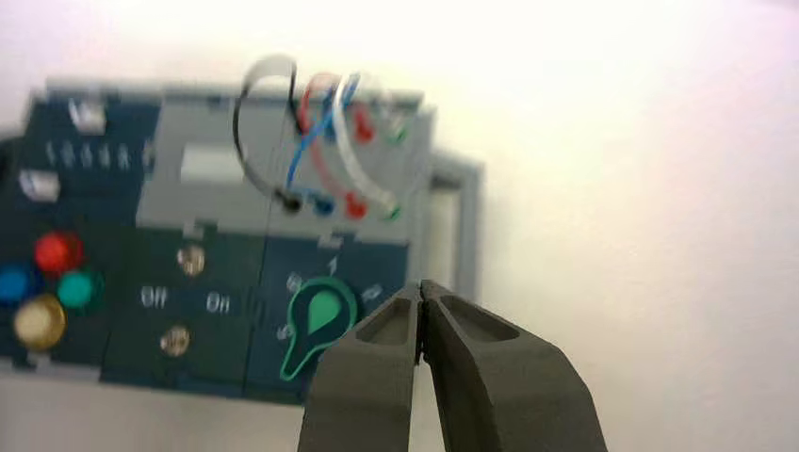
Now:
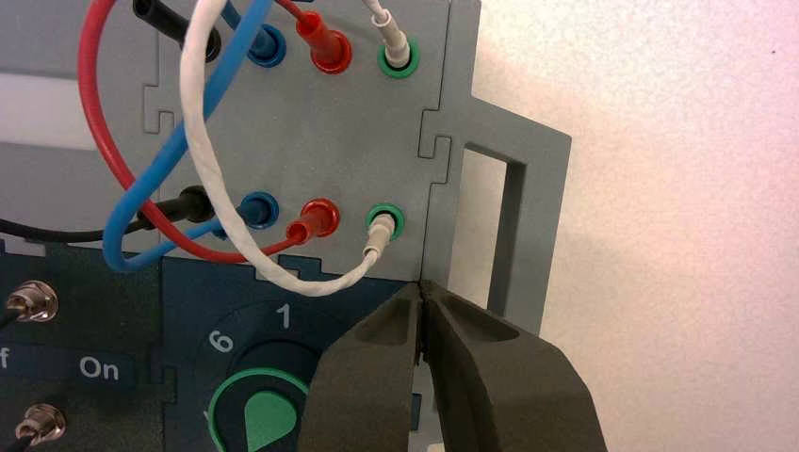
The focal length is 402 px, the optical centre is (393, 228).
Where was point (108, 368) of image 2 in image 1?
[223, 303]
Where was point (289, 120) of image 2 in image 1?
[343, 163]
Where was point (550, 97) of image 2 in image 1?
[477, 161]
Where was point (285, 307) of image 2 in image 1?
[333, 260]
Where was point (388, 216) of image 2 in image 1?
[392, 205]
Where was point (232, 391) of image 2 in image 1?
[303, 293]
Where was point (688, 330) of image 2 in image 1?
[576, 288]
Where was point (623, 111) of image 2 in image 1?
[515, 167]
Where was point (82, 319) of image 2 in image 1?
[215, 271]
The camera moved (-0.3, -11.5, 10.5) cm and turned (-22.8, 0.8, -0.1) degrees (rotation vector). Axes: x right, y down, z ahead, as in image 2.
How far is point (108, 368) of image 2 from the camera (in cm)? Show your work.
Same point in image 1: (223, 303)
Lens distortion: small
With the camera's turn undone = (223, 303) rotated by (22.8, -0.8, 0.1) degrees = (215, 141)
Disparity in y = 141 - 368 = -227 px
Pixels from centre = 141 - 228 = -87 px
Depth = (focal length · move down - pixels from centre · move ahead) / disparity = (402 · (-11.5) - (-87) · 10.5) / (-227) = (-4623 - (-913.5)) / (-227) = -3709.5 / (-227) = 16.3 cm
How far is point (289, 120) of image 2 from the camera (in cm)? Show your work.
Same point in image 1: (343, 163)
Lens distortion: small
With the camera's turn undone = (343, 163) rotated by (22.8, -0.8, 0.1) degrees = (329, -24)
Disparity in y = -24 - 120 = -144 px
Pixels from centre = -24 - 228 = -252 px
Depth = (focal length · move down - pixels from centre · move ahead) / disparity = (402 · (-11.5) - (-252) · 10.5) / (-144) = (-4623 - (-2646)) / (-144) = -1977 / (-144) = 13.7 cm
